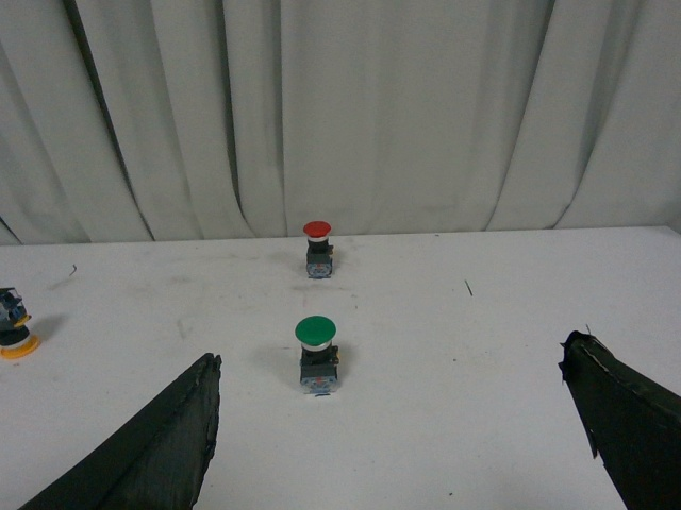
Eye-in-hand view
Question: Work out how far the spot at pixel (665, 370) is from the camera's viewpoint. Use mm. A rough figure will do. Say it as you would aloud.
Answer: four hundred thirty-eight millimetres

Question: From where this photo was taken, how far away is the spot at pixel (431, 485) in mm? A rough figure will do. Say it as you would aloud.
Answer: three hundred forty millimetres

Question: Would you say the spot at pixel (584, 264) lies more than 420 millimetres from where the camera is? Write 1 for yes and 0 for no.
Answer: 1

